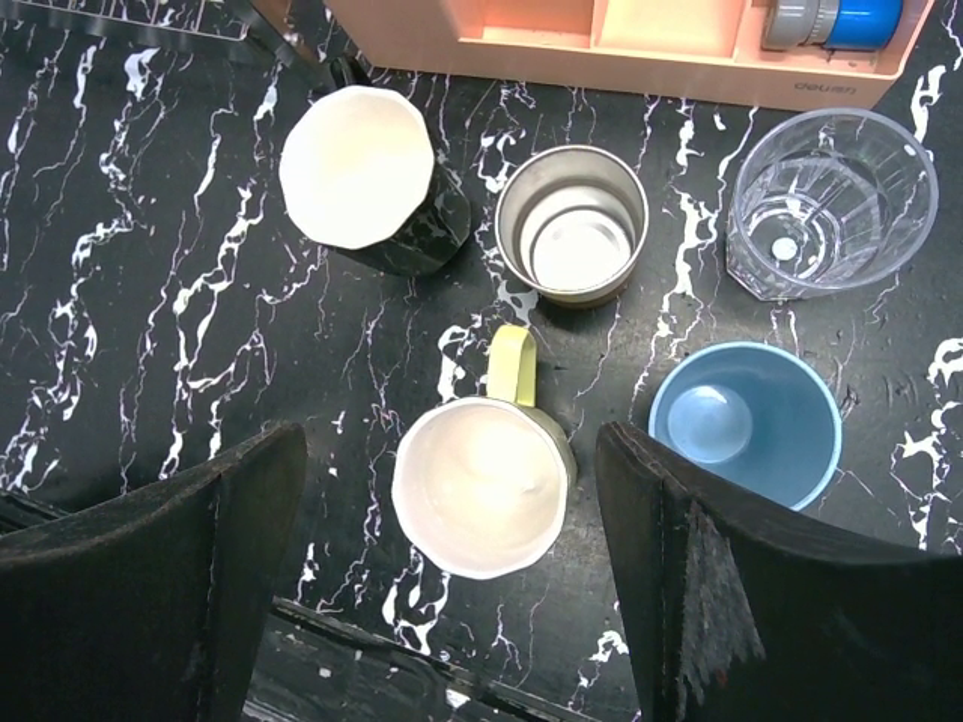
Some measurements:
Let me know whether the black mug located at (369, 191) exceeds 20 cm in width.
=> No
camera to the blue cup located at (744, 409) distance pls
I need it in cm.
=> 34.5 cm
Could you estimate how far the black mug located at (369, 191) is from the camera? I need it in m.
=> 0.296 m
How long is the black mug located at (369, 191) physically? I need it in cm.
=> 11.4 cm
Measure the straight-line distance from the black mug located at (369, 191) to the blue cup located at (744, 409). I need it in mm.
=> 243 mm
